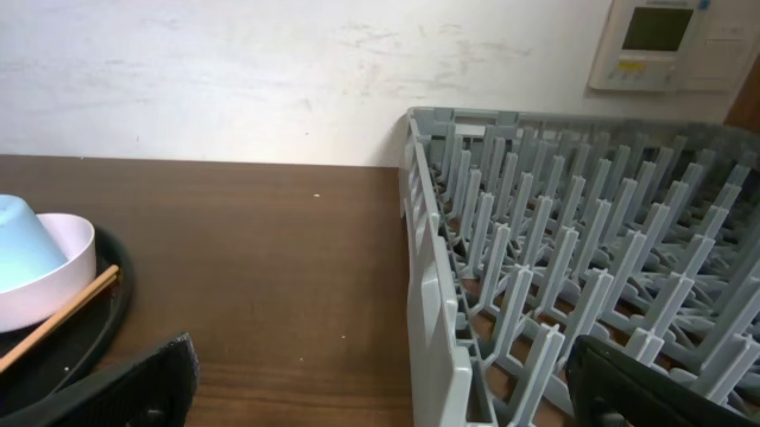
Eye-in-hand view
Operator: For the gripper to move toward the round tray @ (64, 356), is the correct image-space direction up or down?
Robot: Down
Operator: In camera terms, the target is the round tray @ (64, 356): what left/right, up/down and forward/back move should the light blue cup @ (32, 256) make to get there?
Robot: Right 4.3 centimetres; down 7.2 centimetres; back 2.1 centimetres
